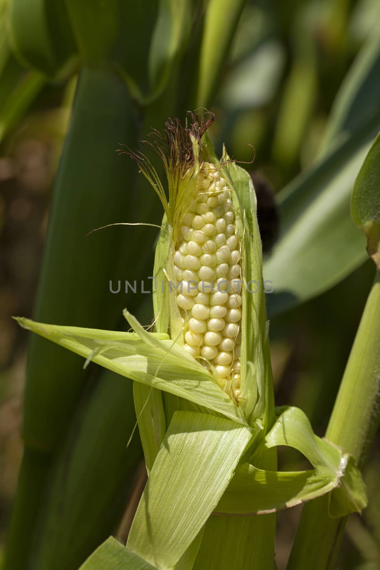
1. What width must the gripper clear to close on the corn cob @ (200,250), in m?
It measures about 0.042 meters.
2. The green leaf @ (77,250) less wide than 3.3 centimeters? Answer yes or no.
No.
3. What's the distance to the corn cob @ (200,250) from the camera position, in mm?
441 millimeters.
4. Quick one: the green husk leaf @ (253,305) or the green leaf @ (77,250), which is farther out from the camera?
Probably the green leaf.
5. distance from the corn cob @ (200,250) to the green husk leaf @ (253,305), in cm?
Around 4.5 centimeters, point to point.
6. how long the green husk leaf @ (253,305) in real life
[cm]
I'd guess 16.3 centimeters.
